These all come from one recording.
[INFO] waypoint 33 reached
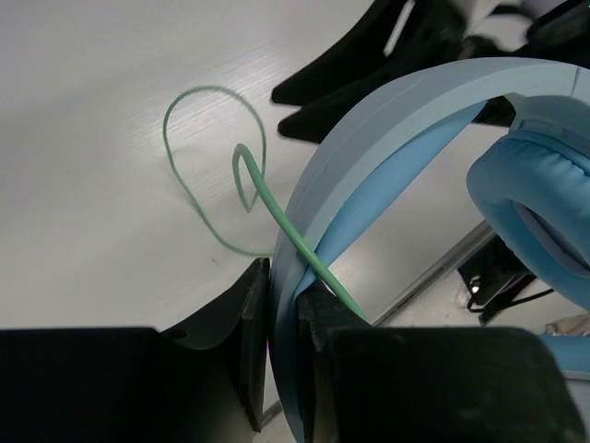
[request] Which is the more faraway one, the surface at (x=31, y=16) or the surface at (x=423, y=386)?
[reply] the surface at (x=31, y=16)
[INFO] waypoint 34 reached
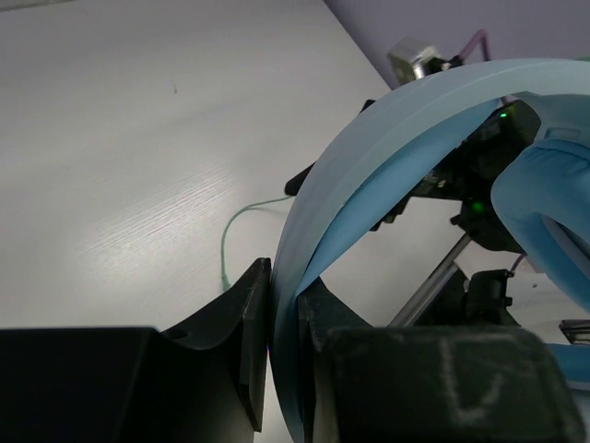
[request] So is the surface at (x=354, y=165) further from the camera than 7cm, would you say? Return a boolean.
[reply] true
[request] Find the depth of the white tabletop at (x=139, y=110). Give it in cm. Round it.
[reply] about 53cm
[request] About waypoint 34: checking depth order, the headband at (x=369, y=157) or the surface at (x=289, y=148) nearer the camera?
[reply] the headband at (x=369, y=157)
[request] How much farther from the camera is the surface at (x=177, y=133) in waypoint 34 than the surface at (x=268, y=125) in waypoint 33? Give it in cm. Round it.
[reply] 9cm
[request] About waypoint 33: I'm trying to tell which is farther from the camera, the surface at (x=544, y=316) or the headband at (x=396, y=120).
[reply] the surface at (x=544, y=316)
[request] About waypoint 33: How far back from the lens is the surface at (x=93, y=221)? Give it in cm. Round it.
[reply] about 38cm
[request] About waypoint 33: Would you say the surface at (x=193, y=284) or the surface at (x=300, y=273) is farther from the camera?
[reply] the surface at (x=193, y=284)
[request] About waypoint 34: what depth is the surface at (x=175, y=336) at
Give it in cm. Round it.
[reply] about 7cm
